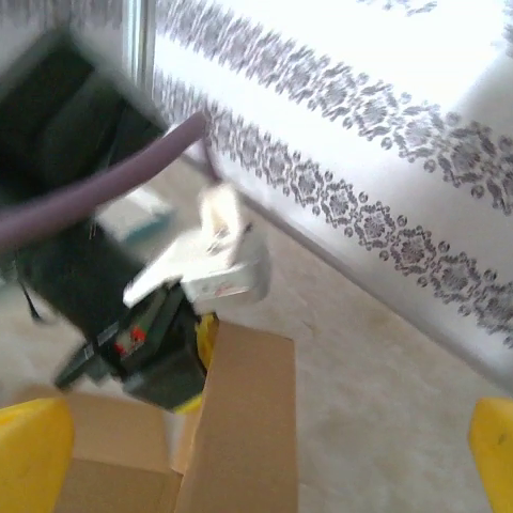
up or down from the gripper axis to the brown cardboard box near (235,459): Down.
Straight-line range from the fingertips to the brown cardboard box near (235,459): 10 centimetres.
